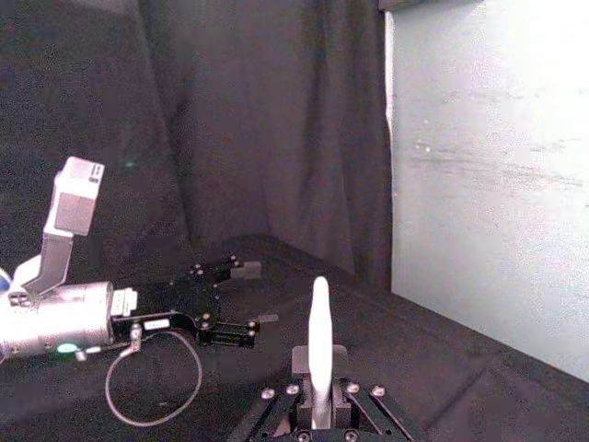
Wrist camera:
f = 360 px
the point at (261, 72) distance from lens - 78 centimetres
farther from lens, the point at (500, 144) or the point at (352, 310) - the point at (500, 144)
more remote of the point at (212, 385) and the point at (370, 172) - the point at (370, 172)
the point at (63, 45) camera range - 63 centimetres
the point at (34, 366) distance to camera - 47 centimetres
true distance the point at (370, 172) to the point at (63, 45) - 67 centimetres
